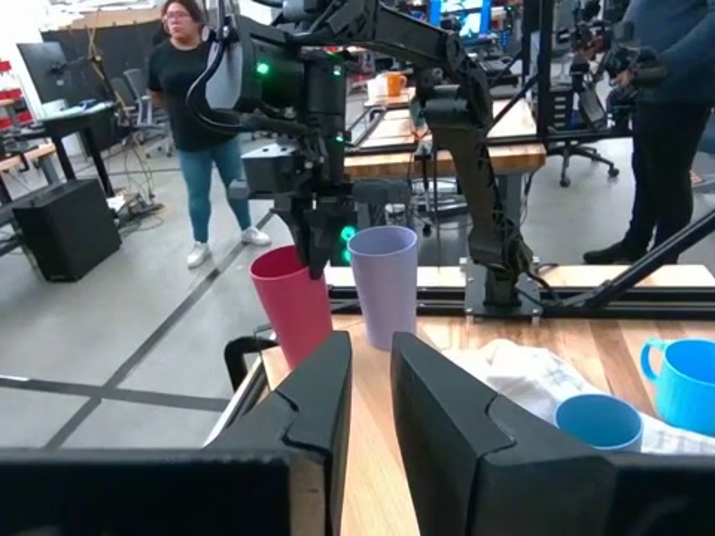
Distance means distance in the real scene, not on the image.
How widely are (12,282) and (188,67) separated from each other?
228.1cm

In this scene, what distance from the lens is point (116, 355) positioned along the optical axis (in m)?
2.435

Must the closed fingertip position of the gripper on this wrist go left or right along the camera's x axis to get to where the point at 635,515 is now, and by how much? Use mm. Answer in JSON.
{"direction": "right", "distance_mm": 17}

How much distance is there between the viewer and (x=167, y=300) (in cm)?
292.0

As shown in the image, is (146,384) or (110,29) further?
(110,29)

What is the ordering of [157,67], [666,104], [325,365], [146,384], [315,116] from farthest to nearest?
[157,67] > [146,384] > [666,104] > [315,116] > [325,365]

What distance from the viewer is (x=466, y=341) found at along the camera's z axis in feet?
2.642

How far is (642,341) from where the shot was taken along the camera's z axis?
0.754 m

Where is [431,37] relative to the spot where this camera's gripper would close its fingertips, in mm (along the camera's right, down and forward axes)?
(68, -248, 372)

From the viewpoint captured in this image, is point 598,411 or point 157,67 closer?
point 598,411

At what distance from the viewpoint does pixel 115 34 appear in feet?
14.922

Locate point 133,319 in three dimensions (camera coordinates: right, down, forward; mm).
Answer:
(-1317, 302, 2759)

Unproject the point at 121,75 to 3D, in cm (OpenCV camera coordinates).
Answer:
(-234.2, -191.1, 465.2)

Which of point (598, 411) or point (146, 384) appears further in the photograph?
point (146, 384)

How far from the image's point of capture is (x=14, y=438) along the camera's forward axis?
195.5 centimetres

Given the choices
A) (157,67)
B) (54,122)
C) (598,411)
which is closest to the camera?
(598,411)

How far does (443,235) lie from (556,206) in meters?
1.088

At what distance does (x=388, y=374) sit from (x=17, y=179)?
4.238m

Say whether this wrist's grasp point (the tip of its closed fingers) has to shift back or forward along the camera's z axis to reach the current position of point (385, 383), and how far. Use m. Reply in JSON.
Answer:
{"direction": "forward", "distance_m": 0.408}

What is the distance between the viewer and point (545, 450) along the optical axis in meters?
0.059

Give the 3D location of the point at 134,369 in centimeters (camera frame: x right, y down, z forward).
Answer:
(-109.6, 50.2, 230.7)

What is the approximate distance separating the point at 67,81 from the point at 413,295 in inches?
194.51

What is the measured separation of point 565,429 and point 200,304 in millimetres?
2592

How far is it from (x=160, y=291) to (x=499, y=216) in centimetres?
273.2

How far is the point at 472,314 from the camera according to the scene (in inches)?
33.46

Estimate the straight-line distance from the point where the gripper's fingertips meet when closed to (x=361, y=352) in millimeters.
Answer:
469

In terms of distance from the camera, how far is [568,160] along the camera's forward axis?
4.308 meters
